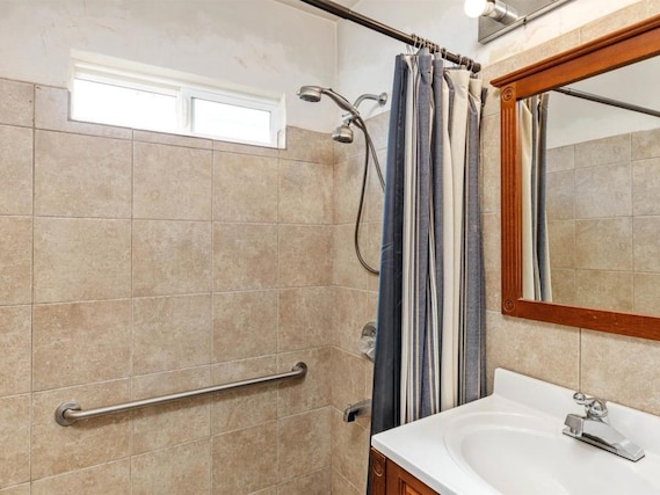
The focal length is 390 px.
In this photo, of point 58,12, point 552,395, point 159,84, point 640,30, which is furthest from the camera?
point 159,84

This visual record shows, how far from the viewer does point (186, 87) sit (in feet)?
5.55

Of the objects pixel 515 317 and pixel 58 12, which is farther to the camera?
pixel 58 12

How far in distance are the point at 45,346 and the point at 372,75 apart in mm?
1668

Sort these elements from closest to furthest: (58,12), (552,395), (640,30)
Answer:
(640,30)
(552,395)
(58,12)

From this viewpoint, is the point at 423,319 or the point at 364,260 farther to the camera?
the point at 364,260

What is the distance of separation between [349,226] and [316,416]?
953 millimetres

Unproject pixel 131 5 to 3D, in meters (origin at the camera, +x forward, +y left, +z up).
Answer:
(1.50, 0.76, 0.93)

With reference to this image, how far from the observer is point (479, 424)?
1.03 metres

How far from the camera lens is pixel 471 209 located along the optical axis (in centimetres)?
121

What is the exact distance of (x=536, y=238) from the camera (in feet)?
3.66

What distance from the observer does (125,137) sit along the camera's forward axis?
1.49m

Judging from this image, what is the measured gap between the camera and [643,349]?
892 millimetres

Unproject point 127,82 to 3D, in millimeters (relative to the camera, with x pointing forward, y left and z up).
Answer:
(1608, 833, 678)

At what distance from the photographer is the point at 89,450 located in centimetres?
144

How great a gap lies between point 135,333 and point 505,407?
4.36 ft

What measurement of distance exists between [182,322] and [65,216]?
576 mm

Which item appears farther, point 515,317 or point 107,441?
point 107,441

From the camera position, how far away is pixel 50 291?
1380 mm

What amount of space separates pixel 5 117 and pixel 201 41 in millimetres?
767

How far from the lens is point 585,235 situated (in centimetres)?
102

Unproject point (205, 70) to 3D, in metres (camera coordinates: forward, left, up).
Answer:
(1.66, 0.53, 0.76)

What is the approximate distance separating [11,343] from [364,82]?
1705 mm
